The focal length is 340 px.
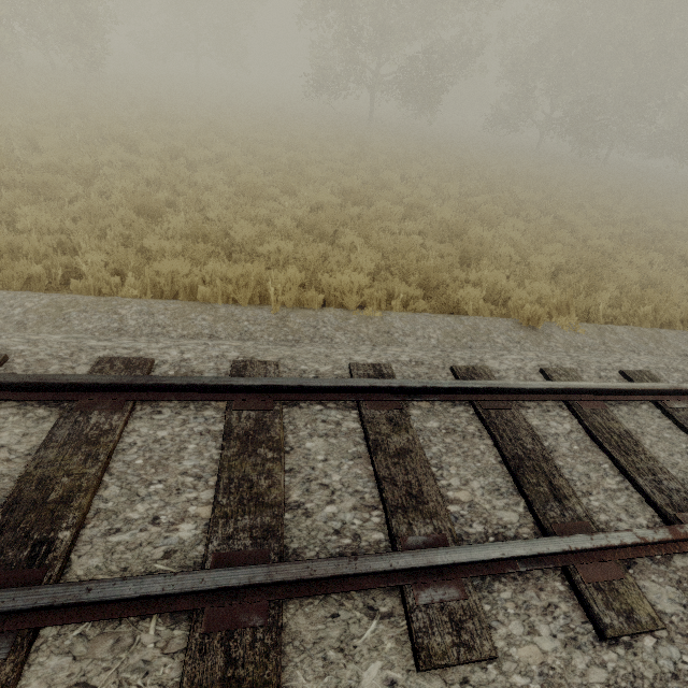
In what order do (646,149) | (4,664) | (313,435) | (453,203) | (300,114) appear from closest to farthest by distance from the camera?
(4,664) → (313,435) → (453,203) → (300,114) → (646,149)

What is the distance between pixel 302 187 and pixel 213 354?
8241mm

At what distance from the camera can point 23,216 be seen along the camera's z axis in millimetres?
5996

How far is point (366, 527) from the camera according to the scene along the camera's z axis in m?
2.46

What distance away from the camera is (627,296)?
24.3 feet

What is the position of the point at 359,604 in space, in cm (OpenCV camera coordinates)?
(9, 159, 210)

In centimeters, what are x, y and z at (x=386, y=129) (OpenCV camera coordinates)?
(302, -1525, 2447)

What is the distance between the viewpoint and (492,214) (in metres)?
10.6

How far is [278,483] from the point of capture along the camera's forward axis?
2561mm

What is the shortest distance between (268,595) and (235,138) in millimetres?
15875

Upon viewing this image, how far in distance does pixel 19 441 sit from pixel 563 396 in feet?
16.6

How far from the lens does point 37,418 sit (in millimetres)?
2725

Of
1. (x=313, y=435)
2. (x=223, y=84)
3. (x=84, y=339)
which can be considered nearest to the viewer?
(x=313, y=435)

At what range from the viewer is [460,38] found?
23.6 metres

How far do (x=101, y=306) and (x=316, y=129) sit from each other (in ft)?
65.4

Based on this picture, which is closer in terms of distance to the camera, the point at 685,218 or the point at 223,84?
the point at 685,218

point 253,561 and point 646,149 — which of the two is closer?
point 253,561

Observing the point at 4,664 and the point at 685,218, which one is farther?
the point at 685,218

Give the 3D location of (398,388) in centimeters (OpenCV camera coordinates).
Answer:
(53, 44, 336)

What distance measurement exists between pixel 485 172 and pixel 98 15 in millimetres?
22784

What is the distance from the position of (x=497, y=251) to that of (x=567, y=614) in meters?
8.06

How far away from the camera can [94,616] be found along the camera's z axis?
5.93 ft

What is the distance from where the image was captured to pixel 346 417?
323 cm
